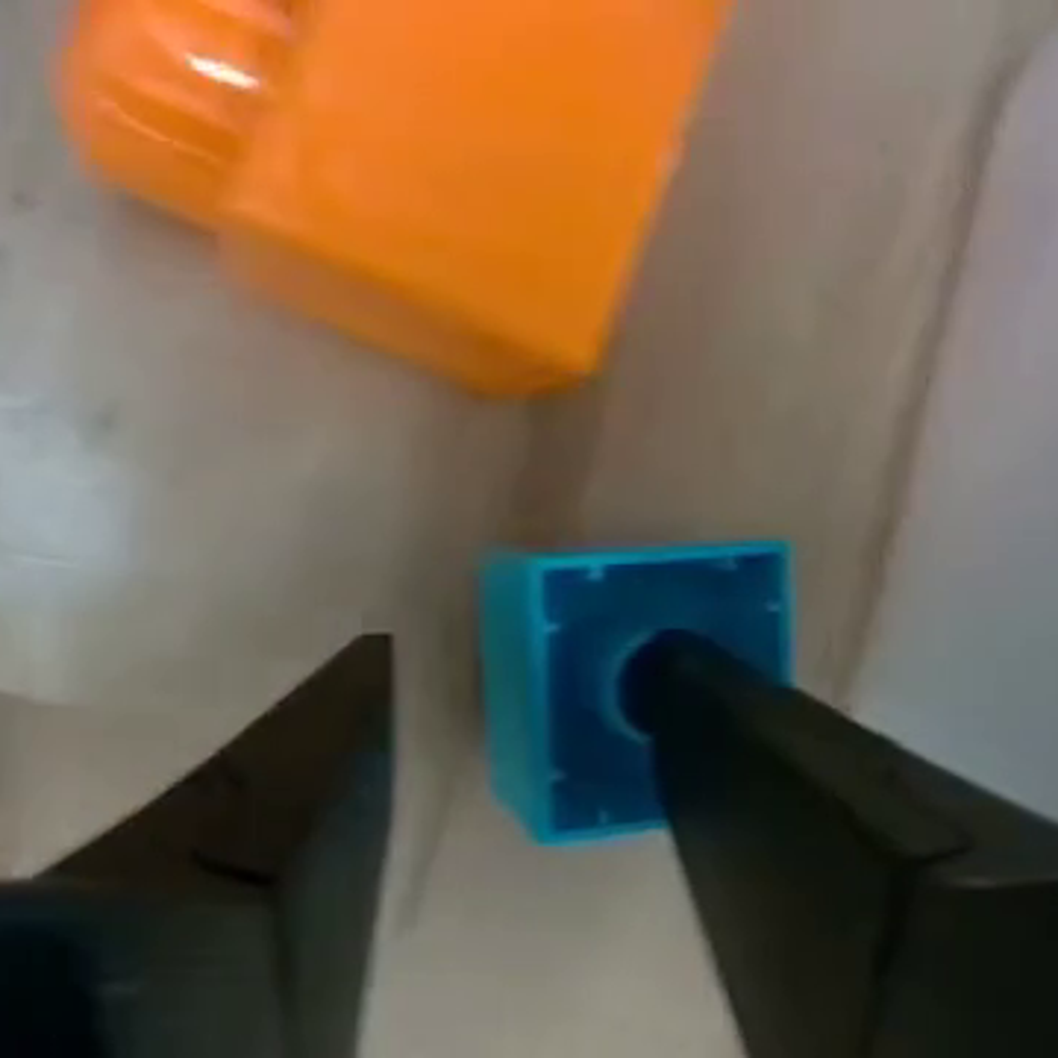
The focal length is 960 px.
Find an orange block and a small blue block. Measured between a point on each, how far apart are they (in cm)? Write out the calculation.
Orange block: pixel (451, 174), depth ≈ 8.6 cm
Small blue block: pixel (577, 603), depth ≈ 10.1 cm
Difference in the image plane ≈ 4.2 cm
Depth difference = 10.1 - 8.6 = 1.5 cm
Total distance = √(difference in the image plane² + depth difference²) = √(4.2² + 1.5²) = 4.5 cm
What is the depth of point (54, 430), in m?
0.108
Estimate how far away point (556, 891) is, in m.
0.126
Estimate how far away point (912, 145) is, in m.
0.132
